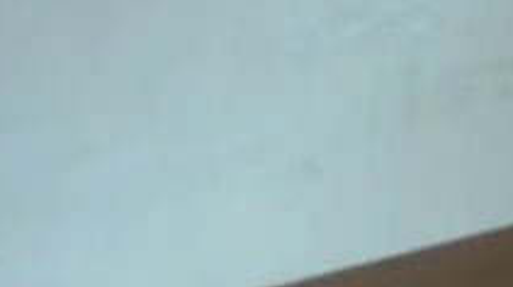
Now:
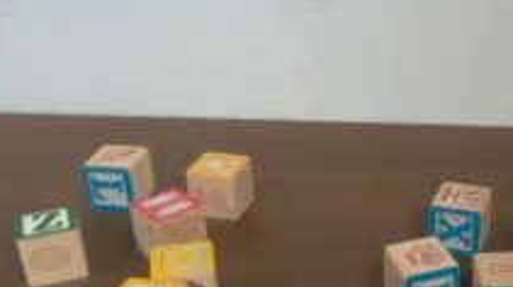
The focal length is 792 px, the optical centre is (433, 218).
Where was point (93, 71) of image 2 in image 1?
[135, 284]
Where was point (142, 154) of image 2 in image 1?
out of view
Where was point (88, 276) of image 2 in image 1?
out of view
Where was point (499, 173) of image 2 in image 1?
out of view
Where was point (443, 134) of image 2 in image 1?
[456, 251]
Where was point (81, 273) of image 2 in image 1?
out of view
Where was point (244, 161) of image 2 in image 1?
out of view
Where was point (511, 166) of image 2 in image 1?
out of view
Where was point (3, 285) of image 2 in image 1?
out of view
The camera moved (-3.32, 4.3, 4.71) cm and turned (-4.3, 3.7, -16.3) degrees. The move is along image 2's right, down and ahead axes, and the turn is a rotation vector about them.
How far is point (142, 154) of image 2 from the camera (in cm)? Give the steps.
Match in image 1: out of view, so can't triangulate
Depth by eye ≈ 51.4 cm
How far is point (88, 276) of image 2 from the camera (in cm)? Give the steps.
Match in image 1: out of view, so can't triangulate
Depth by eye ≈ 44.5 cm
